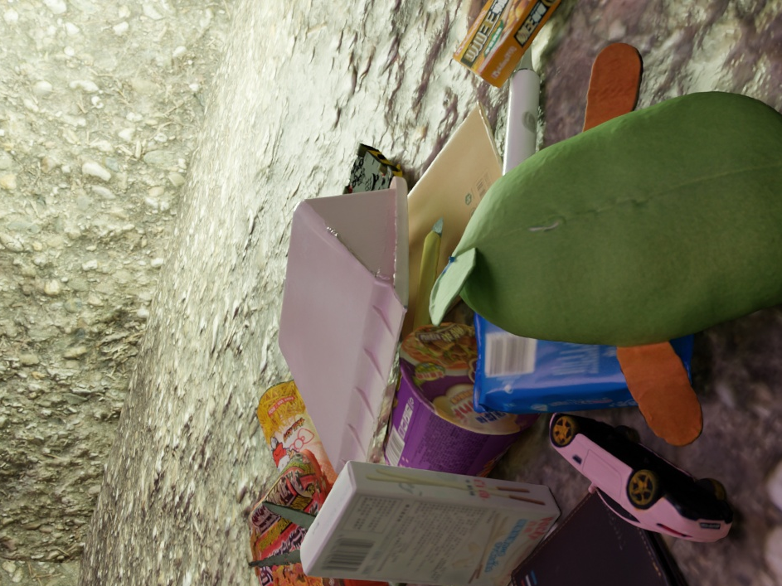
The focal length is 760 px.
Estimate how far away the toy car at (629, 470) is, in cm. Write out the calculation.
Endpoints: (548, 434), (729, 532)
Real size ~ 11.5 cm
Size in pixels = sqrt((729 - 548)**2 + (532 - 434)**2) = 206 px
Distance from the camera = focal length * real size / size in pixels = 760 * 11.5 / 206 = 42.4 cm
